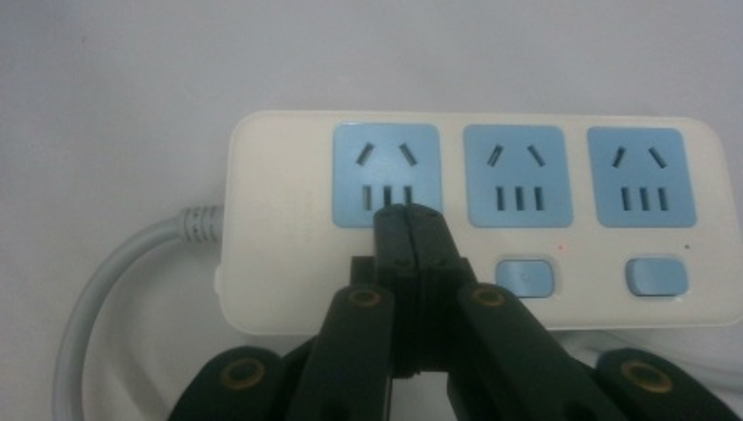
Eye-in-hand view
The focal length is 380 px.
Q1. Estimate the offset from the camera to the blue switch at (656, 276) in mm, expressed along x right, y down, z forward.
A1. (89, 21, 118)

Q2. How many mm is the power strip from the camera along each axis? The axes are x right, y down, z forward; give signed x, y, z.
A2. (69, -3, 122)

